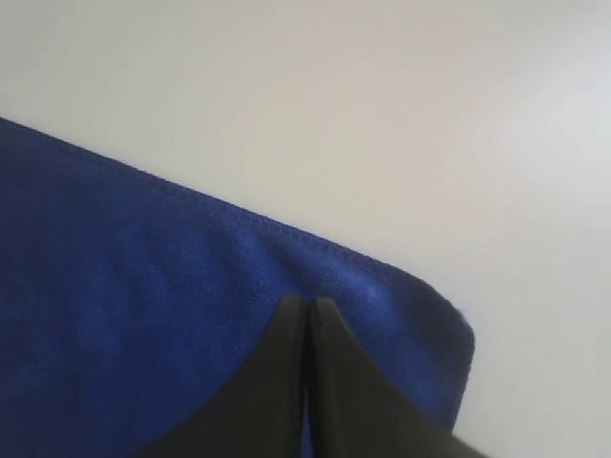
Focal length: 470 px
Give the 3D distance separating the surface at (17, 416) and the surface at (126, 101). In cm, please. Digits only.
14.1

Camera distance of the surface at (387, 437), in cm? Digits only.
6.3

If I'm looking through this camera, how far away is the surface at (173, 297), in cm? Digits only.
20.7

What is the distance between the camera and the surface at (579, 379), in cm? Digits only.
21.5

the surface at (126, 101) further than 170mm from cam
Yes.

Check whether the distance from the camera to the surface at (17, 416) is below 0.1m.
No.

